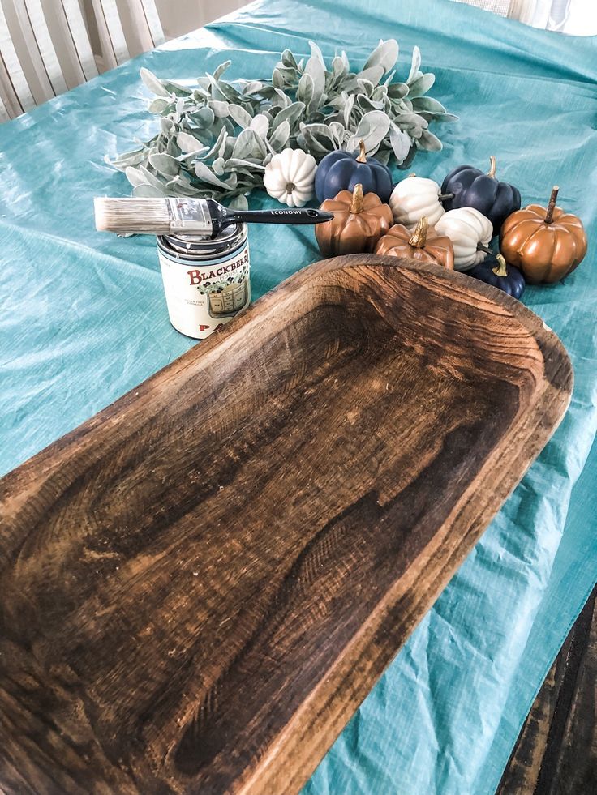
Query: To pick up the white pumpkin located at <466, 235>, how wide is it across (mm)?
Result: It measures about 62 millimeters.
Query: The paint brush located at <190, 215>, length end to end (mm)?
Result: It comes to about 208 millimeters.
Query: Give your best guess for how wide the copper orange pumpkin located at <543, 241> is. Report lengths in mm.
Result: Probably around 92 millimeters.
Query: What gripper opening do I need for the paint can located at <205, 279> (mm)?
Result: Best guess: 86 millimeters.
